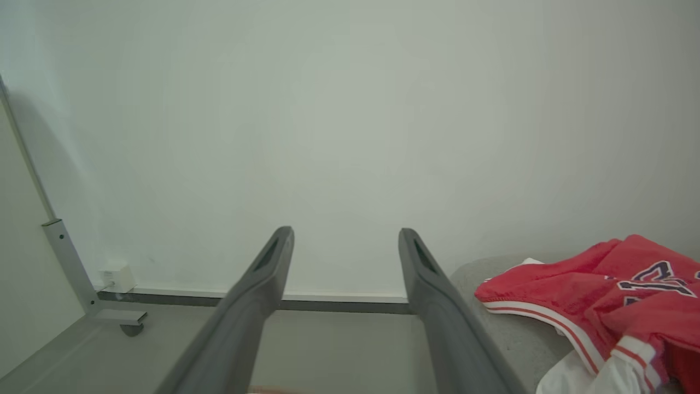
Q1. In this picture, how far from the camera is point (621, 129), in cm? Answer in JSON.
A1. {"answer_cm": 55.3}

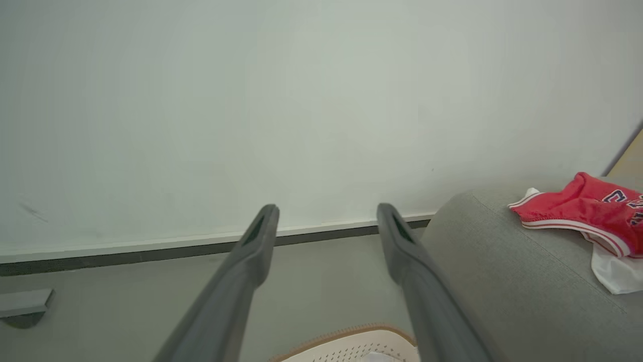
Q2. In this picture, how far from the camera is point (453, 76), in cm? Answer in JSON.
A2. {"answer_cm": 63.3}

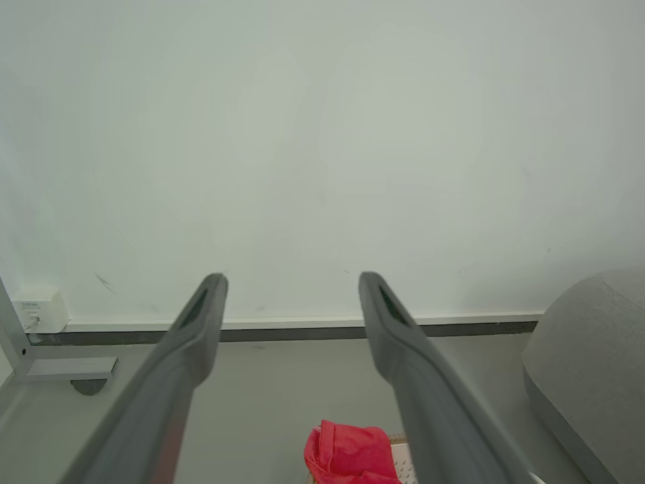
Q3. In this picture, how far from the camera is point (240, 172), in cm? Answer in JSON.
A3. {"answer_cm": 62.3}

